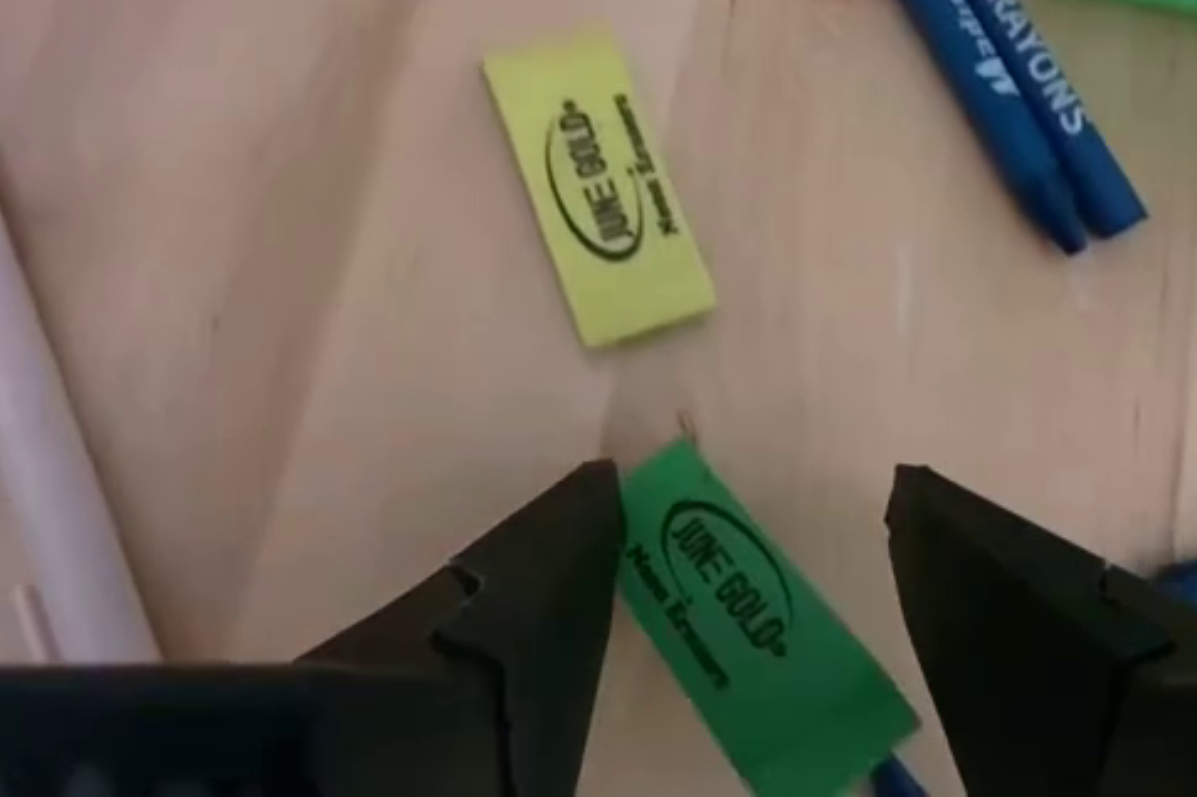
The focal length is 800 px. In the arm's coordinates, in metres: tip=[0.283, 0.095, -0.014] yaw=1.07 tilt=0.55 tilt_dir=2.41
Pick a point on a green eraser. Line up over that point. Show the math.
Green eraser: pixel (763, 613)
Spot straight below the gripper: (751, 492)
Gap right in the image ≈ 0.000 m
Gap up in the image ≈ -0.017 m
Image right, in the arm's axes = (cos(yaw), sin(yaw)) = (cos(1.07), sin(1.07)) = (0.480, 0.877)
Image up, in the arm's axes = (-sin(yaw), cos(yaw)) = (-0.877, 0.480)
Move = gap right × image right + gap up × image up = 0.000 × (0.480, 0.877) + (-0.017) × (-0.877, 0.480) = (0.015, -0.008) m
Target = tip + move = (0.283, 0.095) + (0.015, -0.008) = (0.298, 0.087) m
Length of the move = √(0.015² + (-0.008)²) = 0.017 m
Lined up before the move (within 0.02 m)? 0.017 < 0.02, so yes
